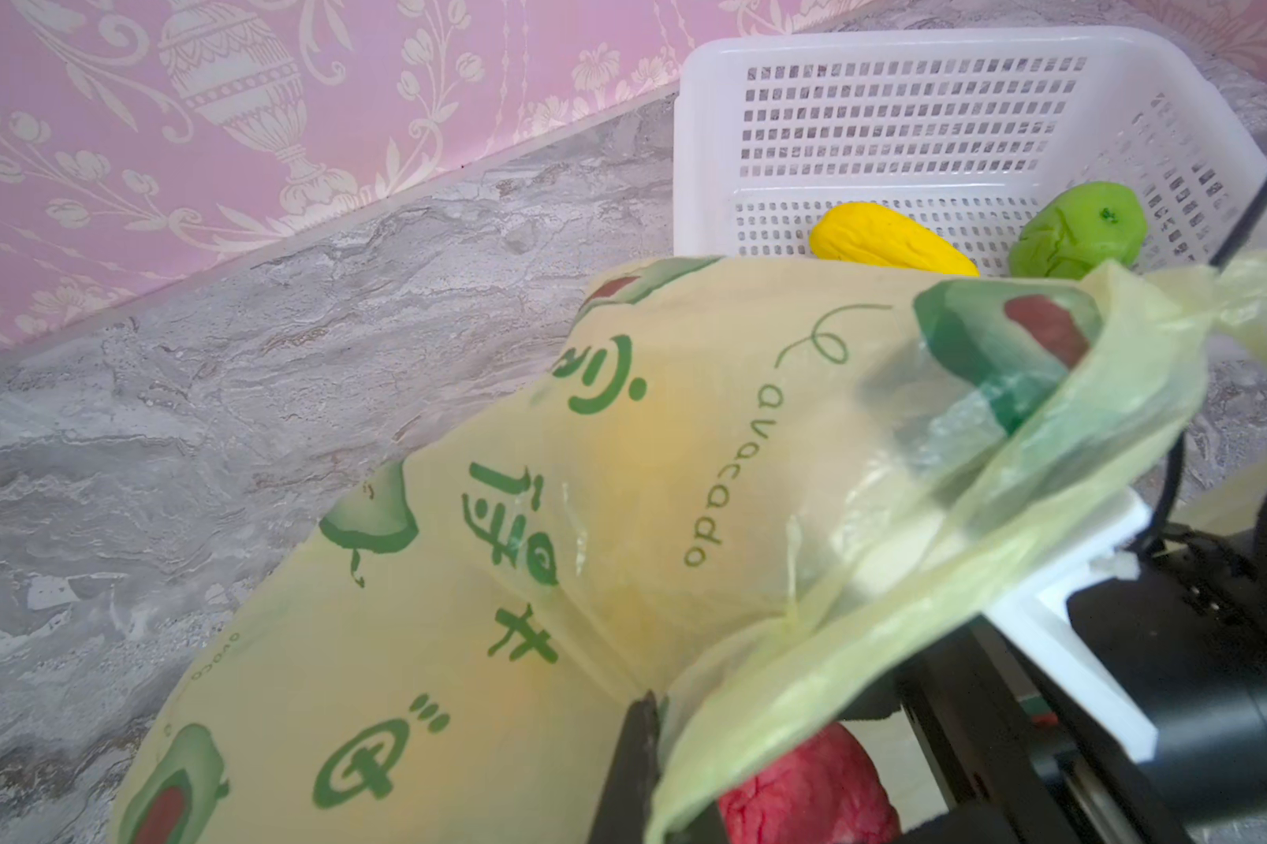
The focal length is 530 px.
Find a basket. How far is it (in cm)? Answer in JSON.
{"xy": [952, 128], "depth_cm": 42.9}
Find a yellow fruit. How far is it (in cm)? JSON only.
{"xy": [862, 232], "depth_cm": 38.0}
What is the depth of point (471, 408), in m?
0.387
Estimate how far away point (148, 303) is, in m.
0.443
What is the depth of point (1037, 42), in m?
0.384
